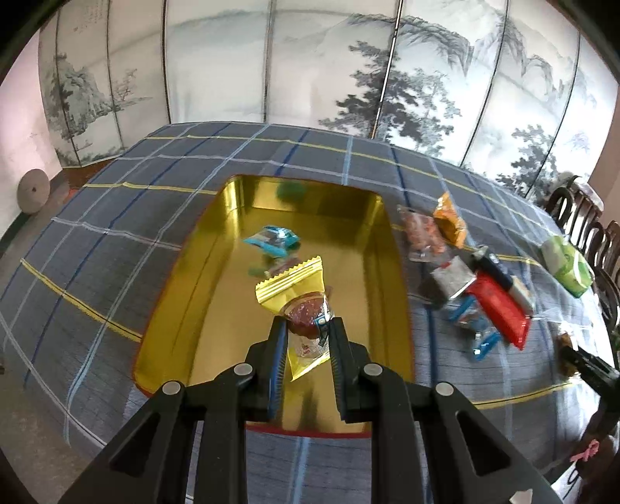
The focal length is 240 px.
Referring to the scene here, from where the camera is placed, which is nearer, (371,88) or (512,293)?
(512,293)

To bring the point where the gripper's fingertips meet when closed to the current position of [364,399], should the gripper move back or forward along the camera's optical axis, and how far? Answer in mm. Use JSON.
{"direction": "back", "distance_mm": 64}

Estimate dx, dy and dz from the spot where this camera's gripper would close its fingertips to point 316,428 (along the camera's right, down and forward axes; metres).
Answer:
(0.005, 0.083, 0.010)

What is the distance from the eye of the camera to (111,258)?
214 millimetres

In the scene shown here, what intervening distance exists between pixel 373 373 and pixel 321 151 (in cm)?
43.4

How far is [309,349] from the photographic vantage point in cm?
11.8

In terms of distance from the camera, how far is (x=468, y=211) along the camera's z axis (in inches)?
14.13

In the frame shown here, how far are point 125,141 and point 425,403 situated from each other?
5.551 feet

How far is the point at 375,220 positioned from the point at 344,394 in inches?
8.72

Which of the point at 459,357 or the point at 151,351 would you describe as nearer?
the point at 151,351

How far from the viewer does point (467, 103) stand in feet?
2.27

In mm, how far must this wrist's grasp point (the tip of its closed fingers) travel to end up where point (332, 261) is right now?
121

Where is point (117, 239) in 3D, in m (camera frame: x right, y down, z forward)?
(-0.247, -0.031, 0.234)

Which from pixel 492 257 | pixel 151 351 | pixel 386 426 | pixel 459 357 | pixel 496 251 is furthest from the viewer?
pixel 496 251

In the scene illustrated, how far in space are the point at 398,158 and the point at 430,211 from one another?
19.4cm

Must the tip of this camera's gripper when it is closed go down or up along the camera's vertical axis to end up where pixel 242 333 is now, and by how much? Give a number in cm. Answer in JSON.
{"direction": "down", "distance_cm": 2.2}

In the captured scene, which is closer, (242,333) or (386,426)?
(386,426)

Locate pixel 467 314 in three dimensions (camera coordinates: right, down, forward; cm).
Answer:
(16.2, 5.2, 20.0)

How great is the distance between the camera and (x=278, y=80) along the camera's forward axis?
78.5cm

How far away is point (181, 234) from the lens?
0.25 m

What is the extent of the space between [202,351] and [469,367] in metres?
0.24

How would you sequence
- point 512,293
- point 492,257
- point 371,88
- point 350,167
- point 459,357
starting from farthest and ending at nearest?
point 371,88 → point 350,167 → point 492,257 → point 512,293 → point 459,357

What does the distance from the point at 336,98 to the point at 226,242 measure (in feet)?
2.91

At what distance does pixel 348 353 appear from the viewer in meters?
0.09

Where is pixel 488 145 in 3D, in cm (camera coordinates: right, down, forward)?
(87.1, -57.6, 80.9)

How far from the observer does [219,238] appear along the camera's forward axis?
0.778ft

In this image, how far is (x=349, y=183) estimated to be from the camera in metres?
0.35
